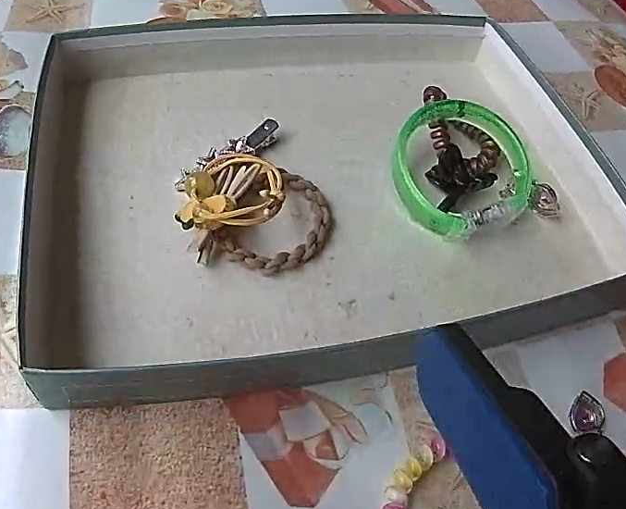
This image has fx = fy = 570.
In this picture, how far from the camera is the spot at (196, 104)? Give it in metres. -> 0.311 m
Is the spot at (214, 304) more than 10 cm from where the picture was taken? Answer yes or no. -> yes
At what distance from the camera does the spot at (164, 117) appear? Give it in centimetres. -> 30.1 cm
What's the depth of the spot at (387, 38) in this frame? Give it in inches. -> 13.8 in
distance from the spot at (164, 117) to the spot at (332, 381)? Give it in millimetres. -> 172 mm
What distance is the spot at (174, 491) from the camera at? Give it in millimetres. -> 191 mm
